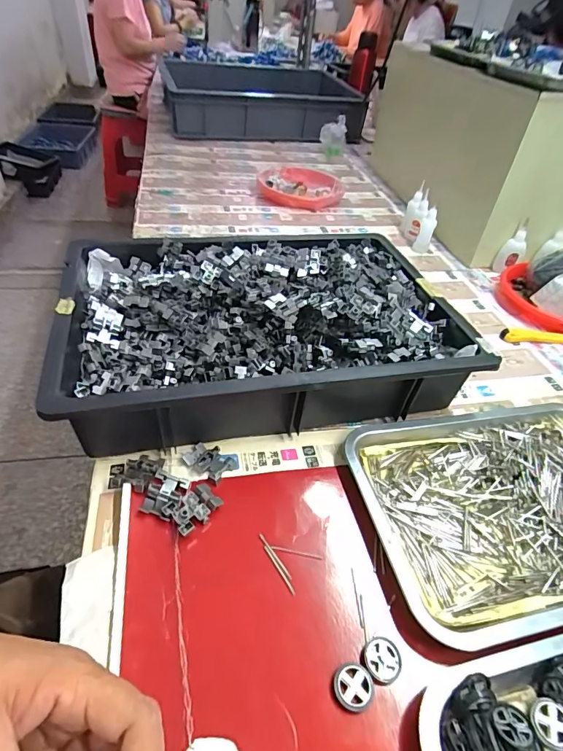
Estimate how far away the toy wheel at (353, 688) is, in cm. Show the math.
Edge pixels: (353, 663), (353, 713)
Actual span ~ 3.4 cm
Span in the image = 713 - 663 = 50 px
Focal length ~ 420 px
Distance = focal length * actual span / span in the image = 420 * 3.4 / 50 = 28.6 cm
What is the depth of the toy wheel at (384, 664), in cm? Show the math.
Edge pixels: (381, 636), (381, 685)
Actual span ~ 3.5 cm
Span in the image = 685 - 636 = 49 px
Distance = focal length * actual span / span in the image = 420 * 3.5 / 49 = 30.0 cm
